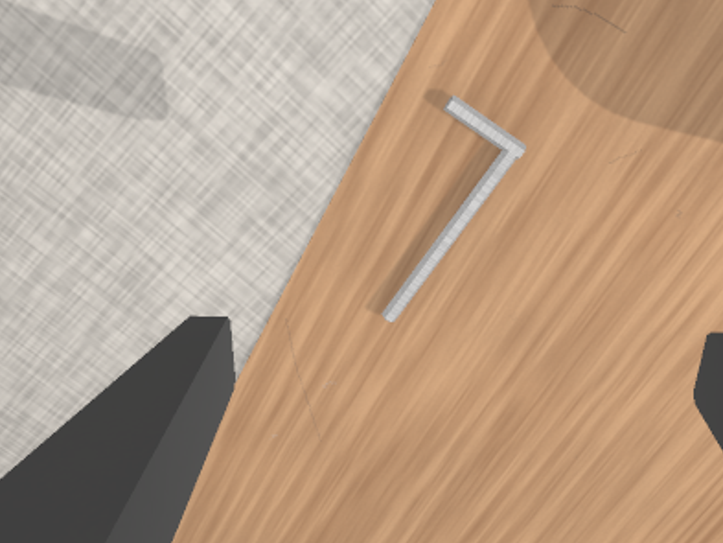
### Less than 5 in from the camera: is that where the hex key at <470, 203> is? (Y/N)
N

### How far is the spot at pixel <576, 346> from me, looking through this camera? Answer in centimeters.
about 19.2 cm

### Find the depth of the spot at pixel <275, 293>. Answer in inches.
about 7.5 in

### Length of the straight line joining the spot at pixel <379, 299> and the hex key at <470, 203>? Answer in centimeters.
about 3.6 cm

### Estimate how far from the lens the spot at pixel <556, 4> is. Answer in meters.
about 0.157 m

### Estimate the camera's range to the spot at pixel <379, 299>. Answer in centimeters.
about 18.9 cm

